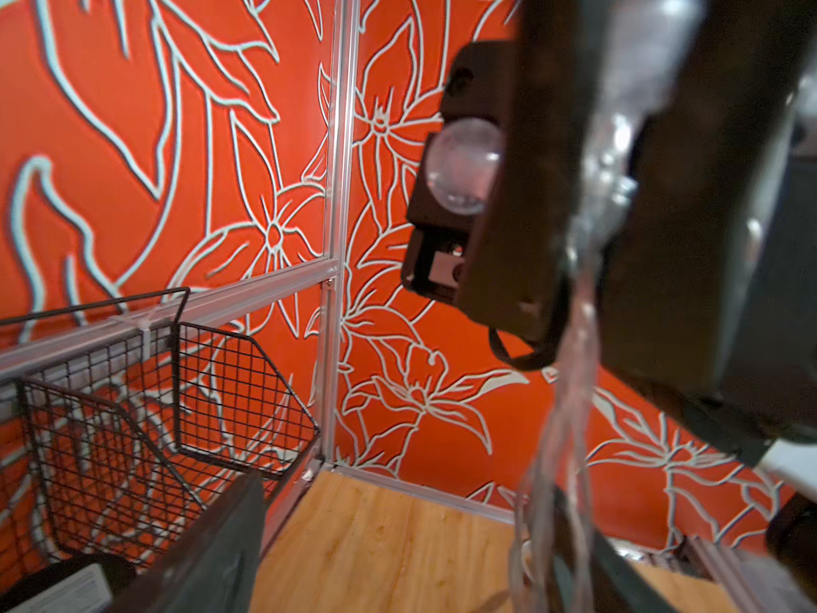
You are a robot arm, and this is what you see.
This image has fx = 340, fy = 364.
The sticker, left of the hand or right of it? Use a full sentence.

To bring the tool in line with the sticker, nudge it left.

